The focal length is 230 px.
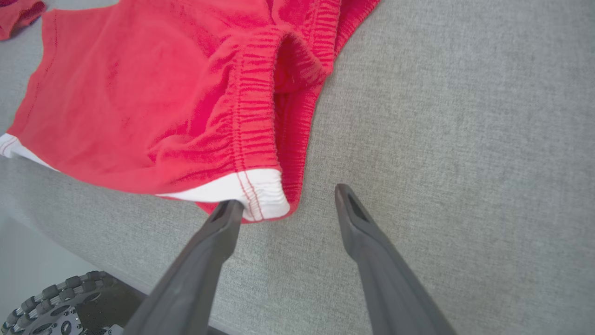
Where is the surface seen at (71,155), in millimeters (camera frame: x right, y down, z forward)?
(-173, -8, 170)

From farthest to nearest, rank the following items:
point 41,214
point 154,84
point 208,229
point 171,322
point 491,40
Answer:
point 41,214, point 154,84, point 491,40, point 208,229, point 171,322

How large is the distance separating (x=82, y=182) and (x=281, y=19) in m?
0.20

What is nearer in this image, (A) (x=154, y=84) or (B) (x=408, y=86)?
(B) (x=408, y=86)

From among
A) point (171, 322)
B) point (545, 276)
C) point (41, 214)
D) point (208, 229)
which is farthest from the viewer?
point (41, 214)

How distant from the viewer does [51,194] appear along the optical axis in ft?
0.62

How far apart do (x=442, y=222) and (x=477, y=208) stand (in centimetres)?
1.9

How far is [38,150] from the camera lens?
0.585ft

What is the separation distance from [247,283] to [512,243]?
0.14m

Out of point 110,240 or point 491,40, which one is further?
point 110,240

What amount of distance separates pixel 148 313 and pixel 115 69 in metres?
0.20

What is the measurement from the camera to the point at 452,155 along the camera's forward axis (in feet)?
0.39

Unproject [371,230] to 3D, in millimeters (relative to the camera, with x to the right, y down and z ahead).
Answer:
(26, 22, 79)

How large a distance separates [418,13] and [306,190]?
0.13 metres

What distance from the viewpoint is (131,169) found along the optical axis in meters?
0.15

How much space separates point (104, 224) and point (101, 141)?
6.4cm

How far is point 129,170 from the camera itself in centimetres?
15.3

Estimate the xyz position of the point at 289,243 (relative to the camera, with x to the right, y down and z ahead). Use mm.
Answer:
(-4, 44, 130)

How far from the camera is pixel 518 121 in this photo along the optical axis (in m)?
0.12

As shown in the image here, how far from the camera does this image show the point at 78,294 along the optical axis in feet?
1.19

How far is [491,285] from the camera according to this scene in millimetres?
107

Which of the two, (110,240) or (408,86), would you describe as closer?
(408,86)

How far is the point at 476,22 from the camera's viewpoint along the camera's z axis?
0.13 meters
